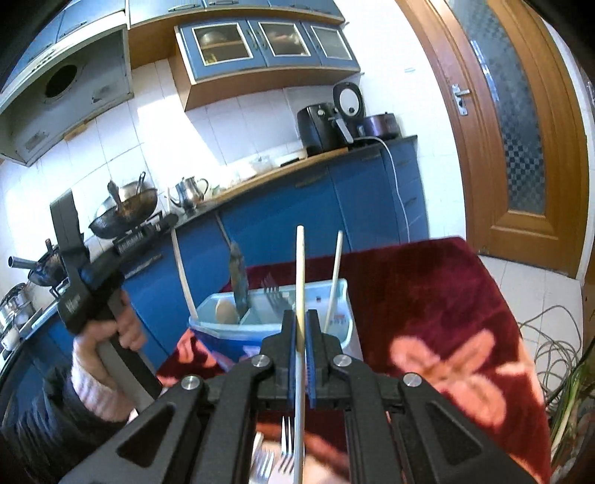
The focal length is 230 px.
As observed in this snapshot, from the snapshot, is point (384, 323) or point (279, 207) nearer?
point (384, 323)

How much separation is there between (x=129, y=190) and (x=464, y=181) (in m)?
1.599

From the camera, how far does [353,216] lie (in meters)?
0.971

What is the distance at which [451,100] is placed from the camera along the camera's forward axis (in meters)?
0.792

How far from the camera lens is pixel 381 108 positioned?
1.195 meters

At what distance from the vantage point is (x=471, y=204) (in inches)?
40.58

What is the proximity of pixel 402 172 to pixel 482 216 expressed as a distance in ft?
1.843

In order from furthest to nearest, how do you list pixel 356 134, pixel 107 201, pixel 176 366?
pixel 356 134 → pixel 107 201 → pixel 176 366

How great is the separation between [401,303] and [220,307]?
0.821 feet

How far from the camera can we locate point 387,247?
0.466 meters

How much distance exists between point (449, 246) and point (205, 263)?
65.3 centimetres

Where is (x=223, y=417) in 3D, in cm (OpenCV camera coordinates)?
(-2.1, 4.5, 5.1)

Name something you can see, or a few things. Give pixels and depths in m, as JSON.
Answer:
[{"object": "knife", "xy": [238, 279], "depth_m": 0.256}, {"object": "fork", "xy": [273, 298], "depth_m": 0.233}, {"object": "spoon", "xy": [227, 311], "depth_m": 0.226}, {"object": "box", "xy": [223, 335], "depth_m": 0.205}, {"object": "pale chopstick", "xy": [300, 268], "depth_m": 0.141}, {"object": "red flowered blanket", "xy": [428, 298], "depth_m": 0.294}]

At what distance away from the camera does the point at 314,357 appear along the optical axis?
0.085 m

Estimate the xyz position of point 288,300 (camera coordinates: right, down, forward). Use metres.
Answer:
(-0.012, 0.047, 0.254)

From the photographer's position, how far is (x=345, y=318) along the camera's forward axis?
240 mm

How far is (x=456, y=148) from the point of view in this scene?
95.7 centimetres

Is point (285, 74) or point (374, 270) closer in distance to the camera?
point (374, 270)
